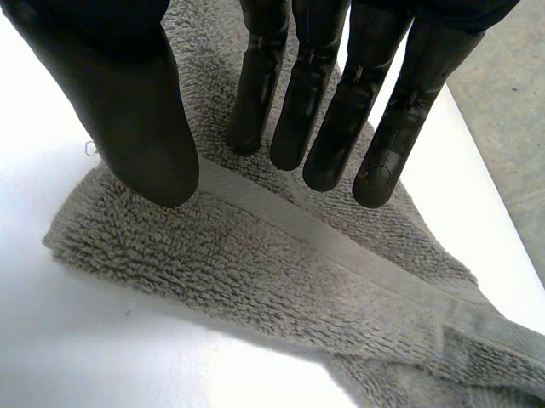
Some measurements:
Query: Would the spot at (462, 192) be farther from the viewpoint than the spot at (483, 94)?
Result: No.
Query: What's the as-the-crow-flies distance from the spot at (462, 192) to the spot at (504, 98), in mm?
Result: 324
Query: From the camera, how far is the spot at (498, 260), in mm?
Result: 456
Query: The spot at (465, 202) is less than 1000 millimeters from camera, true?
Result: Yes.
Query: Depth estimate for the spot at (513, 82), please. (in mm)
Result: 657
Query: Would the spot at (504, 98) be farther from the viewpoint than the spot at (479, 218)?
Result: Yes.
